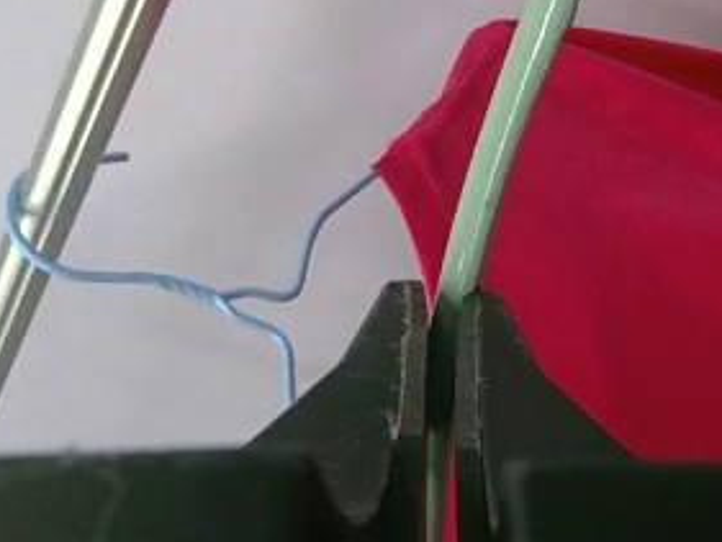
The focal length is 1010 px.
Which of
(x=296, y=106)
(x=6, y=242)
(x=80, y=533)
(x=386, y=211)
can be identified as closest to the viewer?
(x=80, y=533)

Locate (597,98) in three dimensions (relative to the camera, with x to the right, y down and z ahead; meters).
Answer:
(0.126, -0.091, 0.520)

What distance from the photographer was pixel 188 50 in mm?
590

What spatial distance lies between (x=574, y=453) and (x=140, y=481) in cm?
5.5

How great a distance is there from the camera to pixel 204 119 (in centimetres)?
62.6

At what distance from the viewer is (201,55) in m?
0.594

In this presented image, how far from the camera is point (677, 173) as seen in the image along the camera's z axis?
1.643 ft

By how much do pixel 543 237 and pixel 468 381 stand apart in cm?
34.9

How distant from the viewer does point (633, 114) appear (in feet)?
1.700

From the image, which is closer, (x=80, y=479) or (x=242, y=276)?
(x=80, y=479)

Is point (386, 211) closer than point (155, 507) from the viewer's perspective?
No

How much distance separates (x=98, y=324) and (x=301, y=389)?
0.168 metres

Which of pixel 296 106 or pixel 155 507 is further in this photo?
pixel 296 106

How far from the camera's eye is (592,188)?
0.474 metres

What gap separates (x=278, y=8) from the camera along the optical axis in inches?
22.56

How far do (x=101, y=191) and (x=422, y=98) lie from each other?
0.215 m

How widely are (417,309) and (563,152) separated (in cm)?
37.5

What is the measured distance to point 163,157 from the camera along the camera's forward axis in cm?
64.6

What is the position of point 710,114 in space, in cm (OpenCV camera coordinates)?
(18.7, -8.4, 52.0)

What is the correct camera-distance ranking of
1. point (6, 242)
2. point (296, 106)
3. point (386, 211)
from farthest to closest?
1. point (386, 211)
2. point (296, 106)
3. point (6, 242)

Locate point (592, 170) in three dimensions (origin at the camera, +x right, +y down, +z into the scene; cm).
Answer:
(11.4, -4.9, 48.4)

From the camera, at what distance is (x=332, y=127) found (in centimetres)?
63.6

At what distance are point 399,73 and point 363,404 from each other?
1.737 ft
